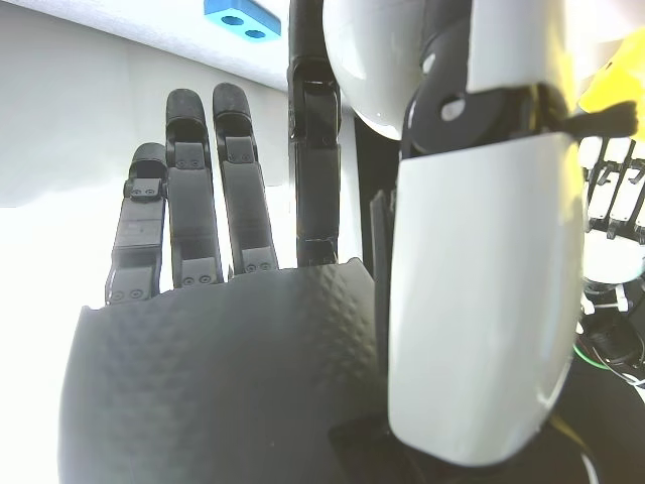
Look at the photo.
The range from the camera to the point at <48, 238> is 24.9 cm.
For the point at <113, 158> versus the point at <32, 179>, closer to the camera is the point at <32, 179>.
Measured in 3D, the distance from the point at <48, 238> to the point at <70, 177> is 5.3 cm.
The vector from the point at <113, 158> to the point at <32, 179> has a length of 6.5 cm.
